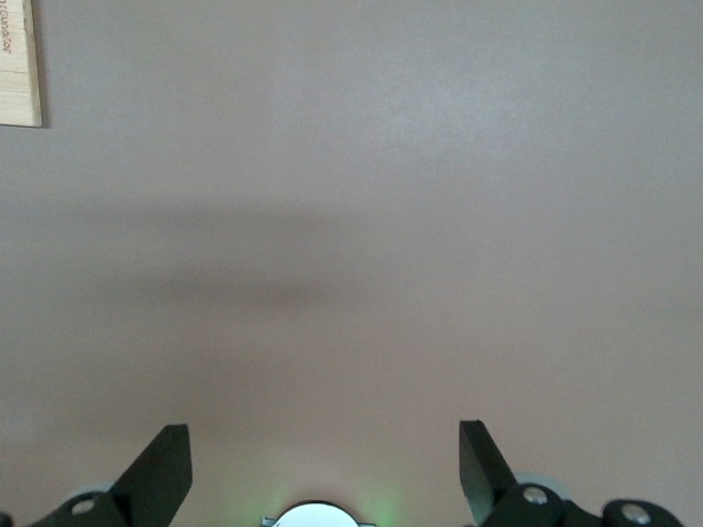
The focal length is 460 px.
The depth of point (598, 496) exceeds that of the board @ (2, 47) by 146 mm.
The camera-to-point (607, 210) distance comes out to 600 mm.
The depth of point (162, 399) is 675 mm.
